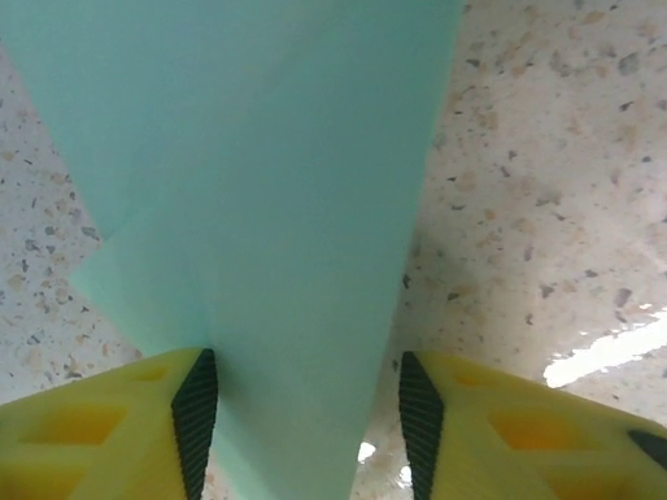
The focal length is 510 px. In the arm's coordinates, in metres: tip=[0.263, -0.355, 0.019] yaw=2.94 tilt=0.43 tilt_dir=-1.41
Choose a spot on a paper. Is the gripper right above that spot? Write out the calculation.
Paper: pixel (230, 46)
Spot straight below the gripper: (313, 359)
Offset right in the picture ≈ -0.016 m
Offset up in the picture ≈ 0.060 m
Picture right, in the arm's axes = (cos(yaw), sin(yaw)) = (cos(2.94), sin(2.94)) = (-0.980, 0.200)
Picture up, in the arm's axes = (-sin(yaw), cos(yaw)) = (-0.200, -0.980)
Move = offset right * picture right + offset up * picture up = -0.016 * (-0.980, 0.200) + 0.060 * (-0.200, -0.980) = (0.004, -0.062) m
New position = tip + move = (0.263, -0.355) + (0.004, -0.062) = (0.267, -0.417) m
Distance to move = sqrt(0.004^2 + (-0.062)^2) = 0.062 m
Lined up (within 0.02 m)? 0.062 >= 0.02, so no
